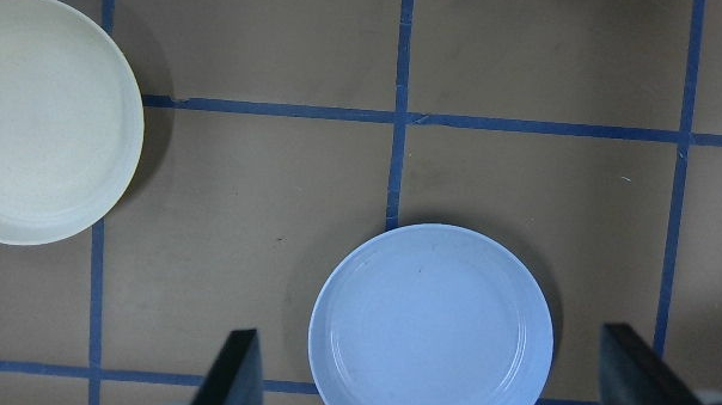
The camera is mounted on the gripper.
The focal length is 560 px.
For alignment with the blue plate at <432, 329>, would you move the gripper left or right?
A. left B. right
B
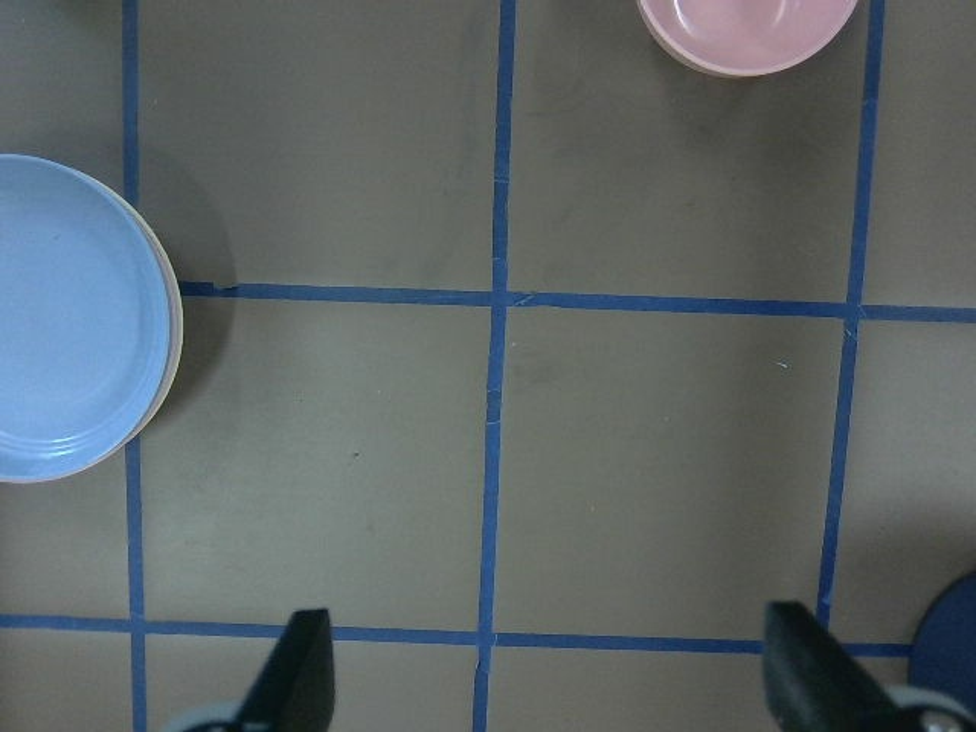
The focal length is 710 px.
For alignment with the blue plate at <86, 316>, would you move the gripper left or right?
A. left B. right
A
